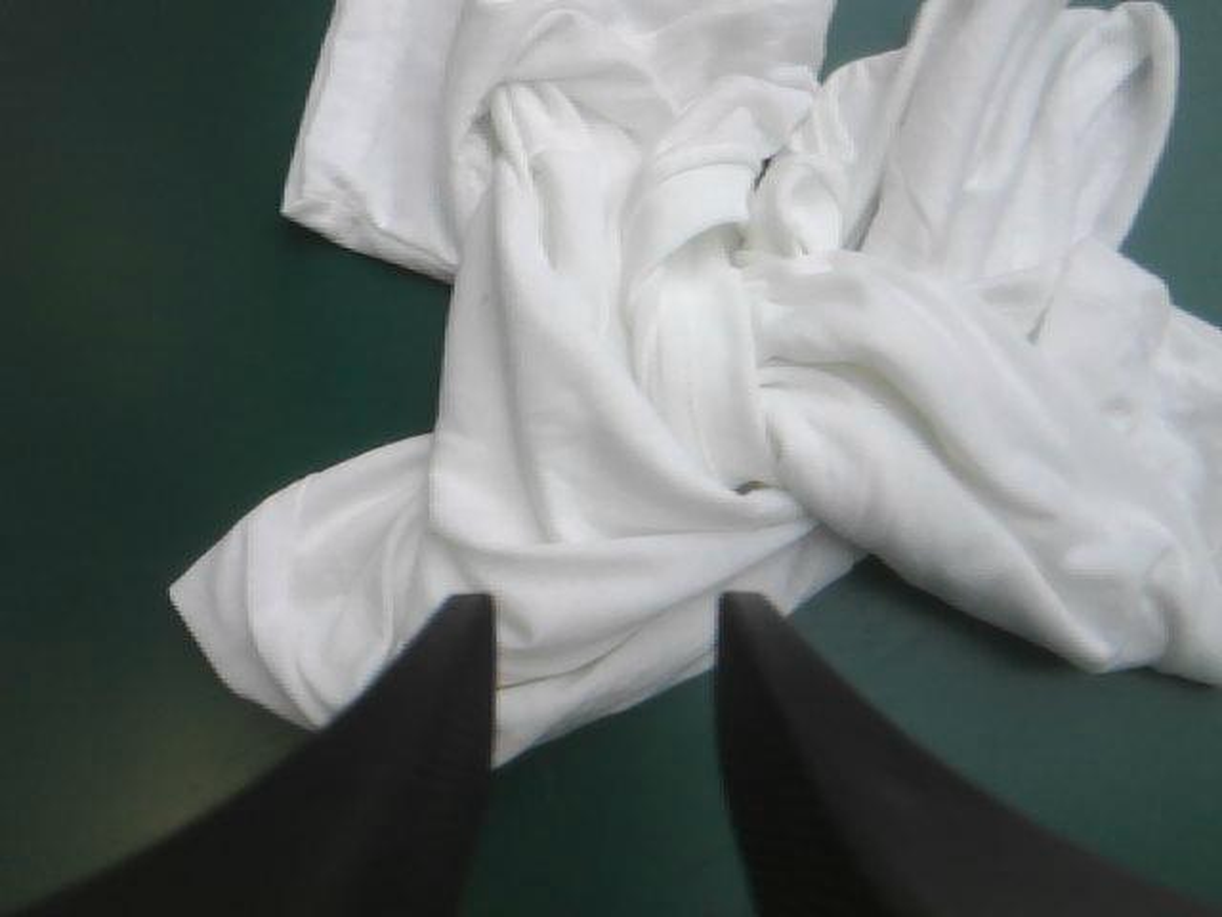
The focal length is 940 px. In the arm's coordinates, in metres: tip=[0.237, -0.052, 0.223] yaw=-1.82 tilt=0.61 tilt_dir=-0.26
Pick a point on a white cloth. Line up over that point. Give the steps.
White cloth: pixel (728, 377)
Spot straight below the gripper: (611, 656)
Gap right in the picture: about 0.031 m
Gap up in the picture: about 0.067 m
Picture right, in the arm's axes = (cos(yaw), sin(yaw)) = (cos(-1.82), sin(-1.82)) = (-0.247, -0.969)
Picture up, in the arm's axes = (-sin(yaw), cos(yaw)) = (0.969, -0.247)
Move = gap right * picture right + gap up * picture up = 0.031 * (-0.247, -0.969) + 0.067 * (0.969, -0.247) = (0.057, -0.047) m
Goal = tip + move = (0.237, -0.052) + (0.057, -0.047) = (0.294, -0.099) m
Length of the move = sqrt(0.057^2 + (-0.047)^2) = 0.074 m
Lined up before moving (within 0.02 m)? 0.074 >= 0.02, so no
